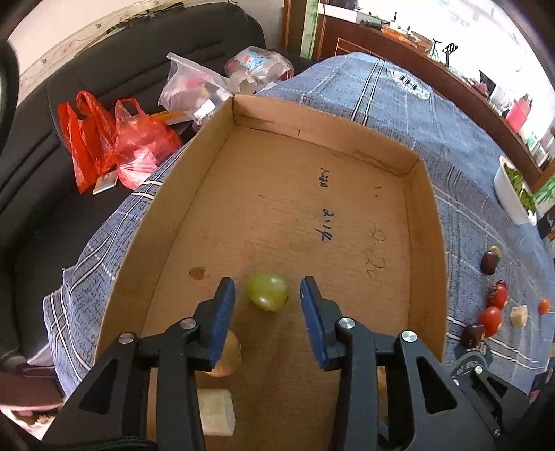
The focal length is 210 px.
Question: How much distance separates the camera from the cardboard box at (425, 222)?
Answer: 155 millimetres

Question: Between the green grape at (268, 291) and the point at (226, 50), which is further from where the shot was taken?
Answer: the point at (226, 50)

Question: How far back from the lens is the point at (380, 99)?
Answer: 286 millimetres

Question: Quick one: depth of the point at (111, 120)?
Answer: 551 millimetres

